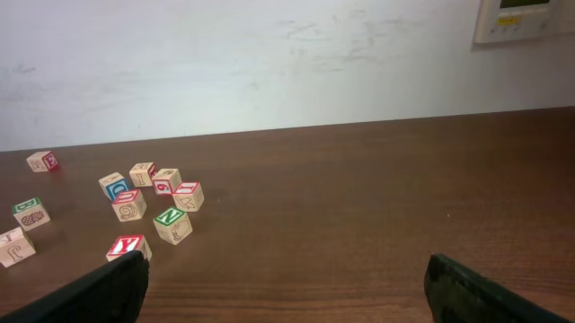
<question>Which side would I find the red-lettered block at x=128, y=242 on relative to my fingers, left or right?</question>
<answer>left</answer>
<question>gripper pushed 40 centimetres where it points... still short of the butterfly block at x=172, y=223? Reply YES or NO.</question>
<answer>NO</answer>
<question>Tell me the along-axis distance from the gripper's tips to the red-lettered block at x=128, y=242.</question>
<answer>0.180 metres</answer>
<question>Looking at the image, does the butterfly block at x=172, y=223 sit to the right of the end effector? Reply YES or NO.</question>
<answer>NO</answer>
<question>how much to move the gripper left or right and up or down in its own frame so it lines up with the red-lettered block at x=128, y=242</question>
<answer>left by 0.173 metres, then down by 0.144 metres</answer>
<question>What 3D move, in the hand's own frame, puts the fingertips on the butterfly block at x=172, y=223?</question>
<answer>left by 0.134 metres, then down by 0.139 metres, then forward by 0.209 metres</answer>
